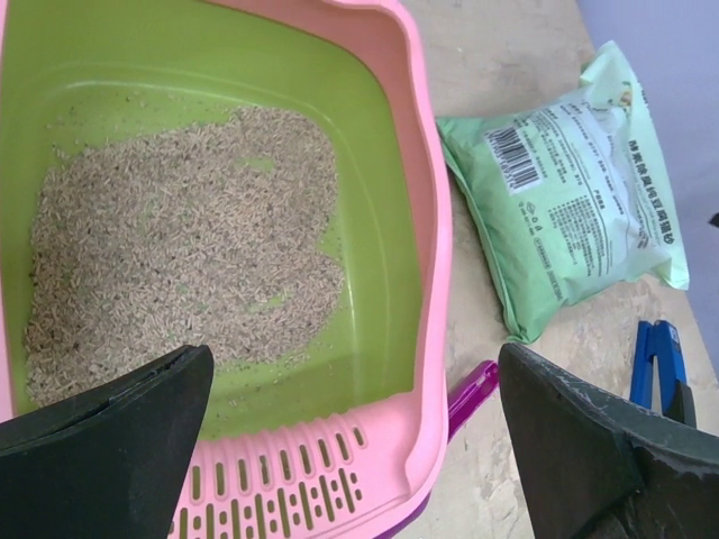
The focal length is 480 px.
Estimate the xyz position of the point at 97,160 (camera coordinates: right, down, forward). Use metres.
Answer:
(-0.184, -0.077, 0.345)

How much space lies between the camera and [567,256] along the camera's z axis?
42.4 cm

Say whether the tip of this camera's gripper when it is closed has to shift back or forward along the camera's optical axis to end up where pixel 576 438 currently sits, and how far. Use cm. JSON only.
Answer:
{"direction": "back", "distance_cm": 5.8}

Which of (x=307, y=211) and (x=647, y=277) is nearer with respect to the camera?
(x=307, y=211)

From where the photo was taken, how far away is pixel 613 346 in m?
0.565

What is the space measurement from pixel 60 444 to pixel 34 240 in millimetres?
288

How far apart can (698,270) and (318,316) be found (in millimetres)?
593

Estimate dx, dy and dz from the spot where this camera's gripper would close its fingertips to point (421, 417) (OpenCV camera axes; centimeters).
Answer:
(4.1, 6.6, 15.2)

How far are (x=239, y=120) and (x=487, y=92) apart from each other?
31.1 centimetres

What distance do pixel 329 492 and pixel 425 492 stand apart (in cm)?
6.9

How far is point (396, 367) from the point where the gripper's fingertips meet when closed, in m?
0.220

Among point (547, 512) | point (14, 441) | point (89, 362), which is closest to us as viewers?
point (14, 441)

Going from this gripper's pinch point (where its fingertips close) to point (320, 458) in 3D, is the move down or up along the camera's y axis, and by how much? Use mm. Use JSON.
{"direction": "down", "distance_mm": 84}

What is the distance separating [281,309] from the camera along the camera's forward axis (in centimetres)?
37.9

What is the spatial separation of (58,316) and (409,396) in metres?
0.228

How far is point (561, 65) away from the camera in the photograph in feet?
2.161

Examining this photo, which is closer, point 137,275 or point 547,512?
point 547,512

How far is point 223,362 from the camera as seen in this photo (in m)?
0.349

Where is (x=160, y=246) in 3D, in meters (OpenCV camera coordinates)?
(-0.141, -0.016, 0.346)

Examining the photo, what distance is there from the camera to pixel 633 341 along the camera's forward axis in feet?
1.913

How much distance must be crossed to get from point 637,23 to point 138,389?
83.0 centimetres

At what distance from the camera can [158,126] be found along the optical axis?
0.374 metres

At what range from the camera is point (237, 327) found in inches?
14.12

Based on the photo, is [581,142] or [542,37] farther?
[542,37]

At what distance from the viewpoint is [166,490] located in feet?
0.387

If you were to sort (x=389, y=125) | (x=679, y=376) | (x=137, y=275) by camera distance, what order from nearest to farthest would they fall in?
(x=137, y=275) < (x=389, y=125) < (x=679, y=376)

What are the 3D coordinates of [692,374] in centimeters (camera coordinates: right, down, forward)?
(45.0, 14.2, 62.7)
